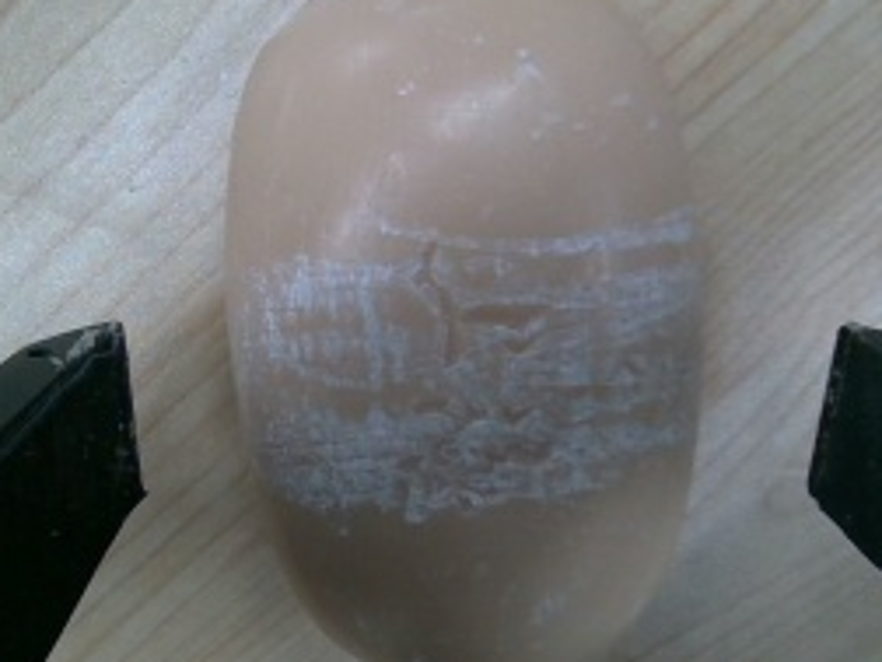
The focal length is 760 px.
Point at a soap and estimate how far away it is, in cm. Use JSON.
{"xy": [463, 243], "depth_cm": 7.1}
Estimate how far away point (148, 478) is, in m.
0.118
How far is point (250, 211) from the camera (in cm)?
7.6
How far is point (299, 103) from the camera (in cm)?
7.6
